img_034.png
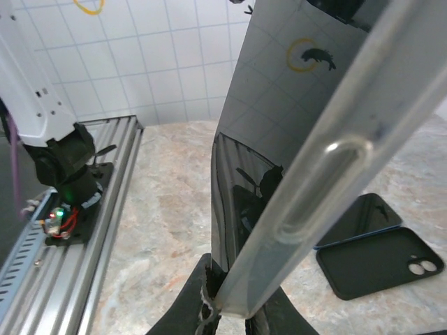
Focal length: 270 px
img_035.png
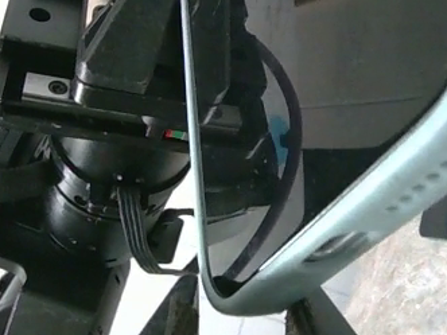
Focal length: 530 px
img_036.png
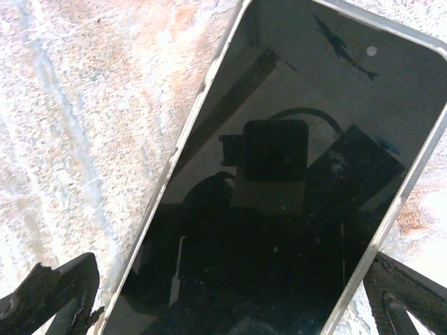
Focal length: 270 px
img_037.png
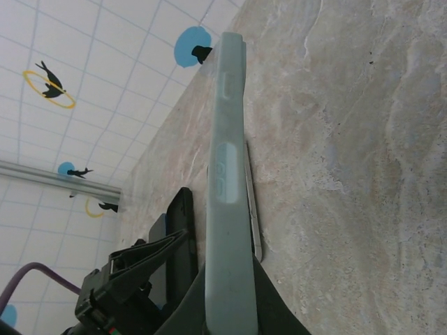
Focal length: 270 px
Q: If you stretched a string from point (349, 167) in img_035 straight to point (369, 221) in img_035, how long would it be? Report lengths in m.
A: ~0.007 m
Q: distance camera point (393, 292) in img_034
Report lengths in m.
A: ~0.332 m
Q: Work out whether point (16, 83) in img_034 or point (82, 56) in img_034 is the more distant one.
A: point (82, 56) in img_034
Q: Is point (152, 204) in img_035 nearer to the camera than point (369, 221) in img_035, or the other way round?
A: point (369, 221) in img_035
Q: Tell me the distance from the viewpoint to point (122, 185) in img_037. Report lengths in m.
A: ~0.885 m
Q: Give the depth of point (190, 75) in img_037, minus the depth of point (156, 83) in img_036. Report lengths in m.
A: 0.459 m
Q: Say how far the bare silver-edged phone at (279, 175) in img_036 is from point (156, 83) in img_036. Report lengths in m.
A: ~0.059 m
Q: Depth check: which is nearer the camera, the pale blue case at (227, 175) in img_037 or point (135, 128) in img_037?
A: the pale blue case at (227, 175) in img_037
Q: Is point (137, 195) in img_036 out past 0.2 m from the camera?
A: no
